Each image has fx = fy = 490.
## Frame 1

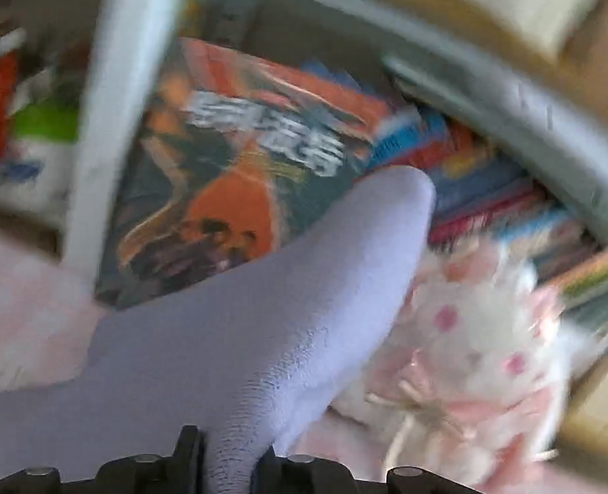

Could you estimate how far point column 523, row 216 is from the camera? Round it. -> 0.46 meters
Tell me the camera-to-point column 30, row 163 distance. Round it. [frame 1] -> 0.46 meters
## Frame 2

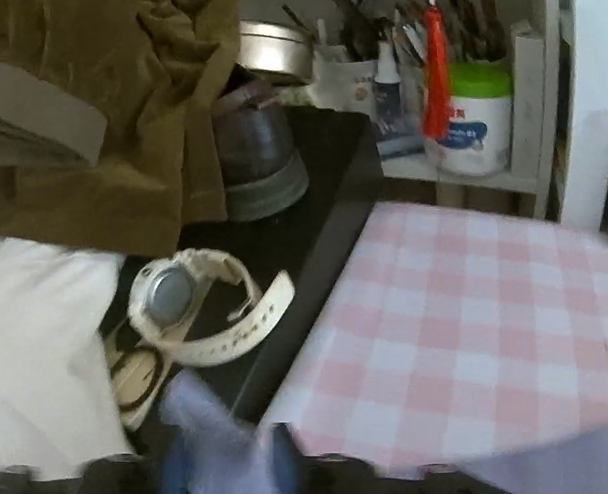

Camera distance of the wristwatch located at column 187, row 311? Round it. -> 0.29 meters
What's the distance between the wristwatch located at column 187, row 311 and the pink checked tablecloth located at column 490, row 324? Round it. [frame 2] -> 0.19 meters
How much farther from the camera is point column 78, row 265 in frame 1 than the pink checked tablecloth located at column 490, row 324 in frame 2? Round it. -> 0.11 meters
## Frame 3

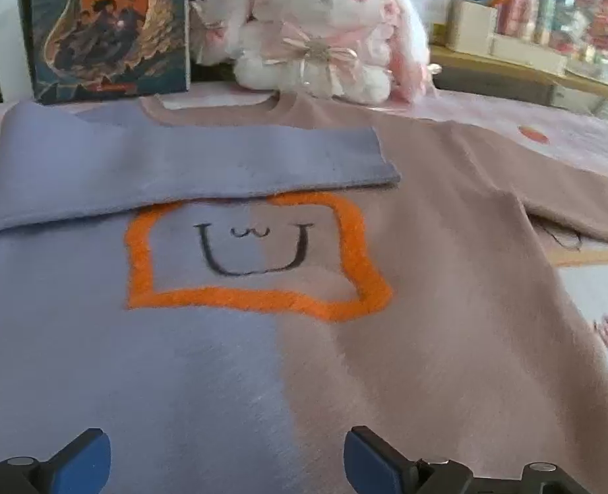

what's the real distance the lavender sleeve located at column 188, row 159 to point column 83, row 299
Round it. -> 0.15 meters
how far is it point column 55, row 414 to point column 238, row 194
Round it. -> 0.18 meters
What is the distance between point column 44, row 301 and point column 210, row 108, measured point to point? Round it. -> 0.27 meters
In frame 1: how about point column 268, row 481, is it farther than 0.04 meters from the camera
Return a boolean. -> true
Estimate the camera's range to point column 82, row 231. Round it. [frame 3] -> 0.28 meters
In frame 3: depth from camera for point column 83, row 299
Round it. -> 0.23 meters
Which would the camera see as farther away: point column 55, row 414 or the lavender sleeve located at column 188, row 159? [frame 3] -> the lavender sleeve located at column 188, row 159
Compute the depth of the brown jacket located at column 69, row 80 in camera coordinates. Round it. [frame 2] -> 0.26 meters
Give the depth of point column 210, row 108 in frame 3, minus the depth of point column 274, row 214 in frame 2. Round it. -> 0.09 meters
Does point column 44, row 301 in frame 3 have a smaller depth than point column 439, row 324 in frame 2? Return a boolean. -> true
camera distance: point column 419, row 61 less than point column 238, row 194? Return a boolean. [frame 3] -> false
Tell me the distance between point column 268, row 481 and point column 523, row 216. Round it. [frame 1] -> 0.43 meters
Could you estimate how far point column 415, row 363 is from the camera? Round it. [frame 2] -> 0.28 meters
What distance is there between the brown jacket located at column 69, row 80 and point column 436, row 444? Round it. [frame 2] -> 0.29 meters
